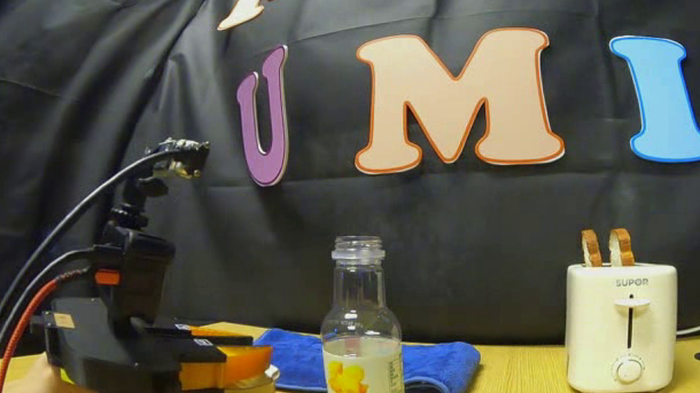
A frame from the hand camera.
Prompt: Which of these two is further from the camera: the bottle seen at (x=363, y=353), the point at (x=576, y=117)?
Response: point at (x=576, y=117)

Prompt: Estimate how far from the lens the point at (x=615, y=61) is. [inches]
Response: 20.1

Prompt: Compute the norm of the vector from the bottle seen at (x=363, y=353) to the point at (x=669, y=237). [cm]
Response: 53.7

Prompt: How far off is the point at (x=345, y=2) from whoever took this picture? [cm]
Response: 82.4

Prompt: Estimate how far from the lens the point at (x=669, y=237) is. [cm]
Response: 42.1

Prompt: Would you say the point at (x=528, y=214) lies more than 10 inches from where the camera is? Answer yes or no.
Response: Yes

